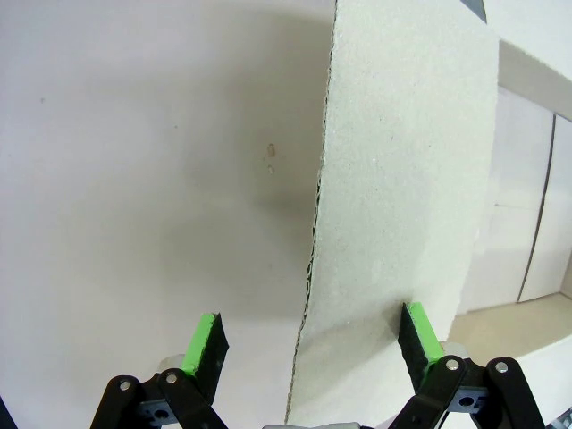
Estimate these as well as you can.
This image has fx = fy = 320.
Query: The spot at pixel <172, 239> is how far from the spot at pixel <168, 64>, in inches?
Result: Around 5.2 inches, point to point.
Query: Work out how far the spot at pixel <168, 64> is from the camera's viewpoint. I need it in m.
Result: I'd say 0.201 metres.
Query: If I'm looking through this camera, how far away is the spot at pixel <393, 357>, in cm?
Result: 16.6 centimetres, roughly.
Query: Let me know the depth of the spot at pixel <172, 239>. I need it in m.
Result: 0.239 metres from the camera.
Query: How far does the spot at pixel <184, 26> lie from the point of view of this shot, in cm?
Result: About 19.4 centimetres.
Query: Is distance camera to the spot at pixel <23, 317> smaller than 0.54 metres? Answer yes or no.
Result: yes
